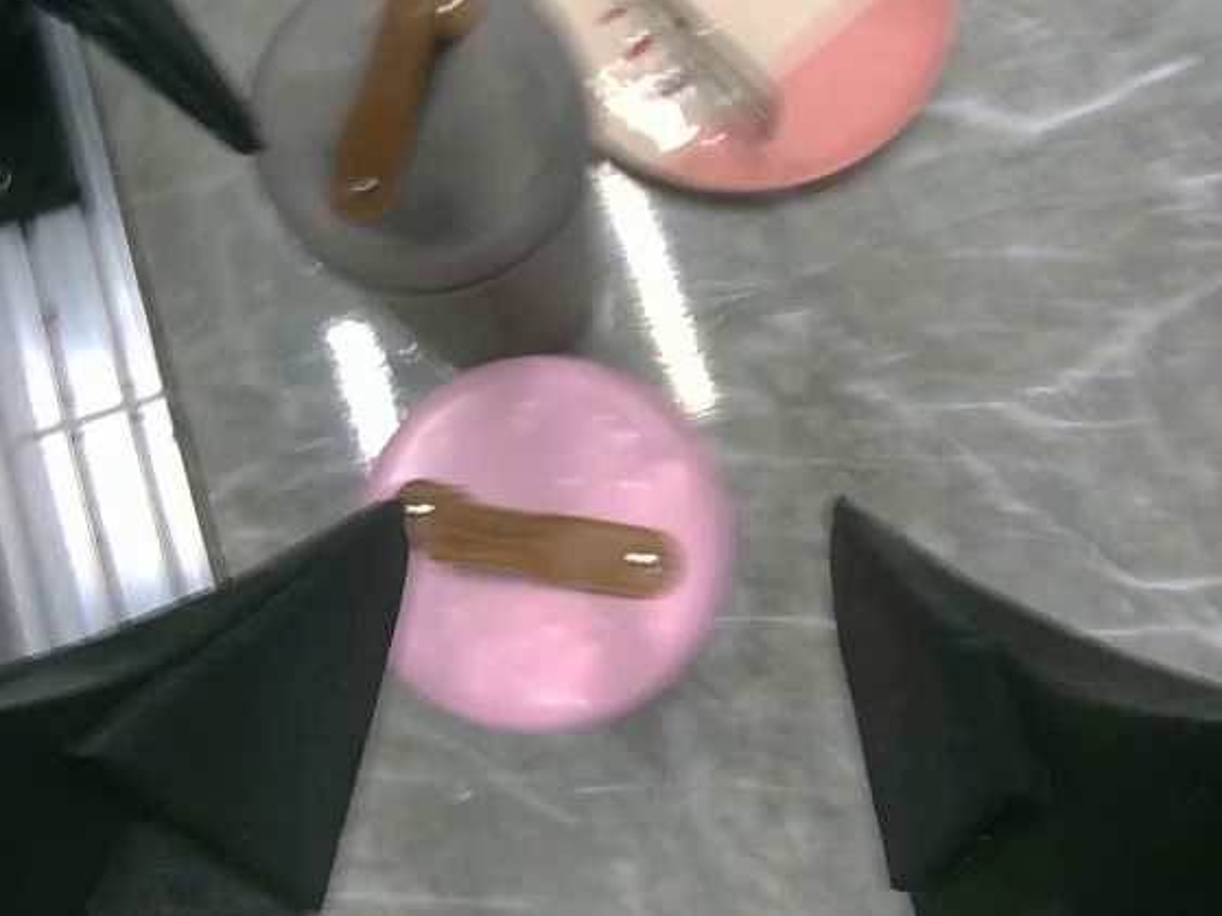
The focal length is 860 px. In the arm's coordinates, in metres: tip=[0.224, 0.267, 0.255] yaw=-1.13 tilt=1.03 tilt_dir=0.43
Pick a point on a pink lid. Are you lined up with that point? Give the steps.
Pink lid: at (554, 541)
Spot straight below the gripper: (623, 531)
Offset right in the image ≈ -0.018 m
Offset up in the image ≈ -0.003 m
Image right, in the arm's axes = (cos(yaw), sin(yaw)) = (cos(-1.13), sin(-1.13)) = (0.427, -0.904)
Image up, in the arm's axes = (-sin(yaw), cos(yaw)) = (0.904, 0.427)
Move = offset right × image right + offset up × image up = -0.018 × (0.427, -0.904) + (-0.003) × (0.904, 0.427) = (-0.010, 0.015) m
Target = tip + move = (0.224, 0.267) + (-0.010, 0.015) = (0.214, 0.282) m
Length of the move = √((-0.010)² + 0.015²) = 0.018 m
Lined up (within 0.02 m)? 0.018 < 0.02, so yes
